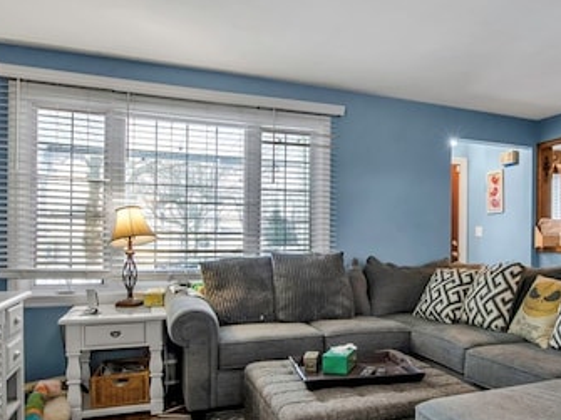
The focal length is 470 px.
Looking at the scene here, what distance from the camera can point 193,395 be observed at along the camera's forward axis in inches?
108

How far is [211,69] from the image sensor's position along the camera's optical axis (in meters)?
3.79

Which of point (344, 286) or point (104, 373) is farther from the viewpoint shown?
point (344, 286)

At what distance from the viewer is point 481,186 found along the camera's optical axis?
581cm

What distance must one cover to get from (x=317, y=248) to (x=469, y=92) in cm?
193

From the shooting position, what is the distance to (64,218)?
3.53 metres

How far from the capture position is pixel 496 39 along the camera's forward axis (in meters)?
2.88

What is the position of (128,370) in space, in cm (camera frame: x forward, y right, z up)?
(309, -94, -103)

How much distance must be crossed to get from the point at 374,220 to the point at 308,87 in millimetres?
1288

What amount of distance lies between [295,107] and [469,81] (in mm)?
1446

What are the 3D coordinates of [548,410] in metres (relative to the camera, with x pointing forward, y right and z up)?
(1.42, 0.91, -0.68)

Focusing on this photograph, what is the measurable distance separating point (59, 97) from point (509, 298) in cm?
333

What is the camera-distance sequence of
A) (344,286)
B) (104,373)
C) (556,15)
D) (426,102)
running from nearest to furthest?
(556,15) < (104,373) < (344,286) < (426,102)

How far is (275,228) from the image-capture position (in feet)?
13.0

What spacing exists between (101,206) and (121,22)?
127 cm

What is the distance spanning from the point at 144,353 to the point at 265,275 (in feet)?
3.23

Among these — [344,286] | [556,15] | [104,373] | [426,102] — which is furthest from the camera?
[426,102]

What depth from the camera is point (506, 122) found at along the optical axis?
4674 mm

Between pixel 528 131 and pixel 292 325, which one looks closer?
pixel 292 325

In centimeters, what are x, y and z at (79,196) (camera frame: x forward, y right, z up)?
(356, -137, 8)

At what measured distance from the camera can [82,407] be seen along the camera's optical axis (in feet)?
9.73

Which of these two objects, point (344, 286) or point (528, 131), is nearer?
point (344, 286)

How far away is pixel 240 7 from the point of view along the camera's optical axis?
9.01 feet
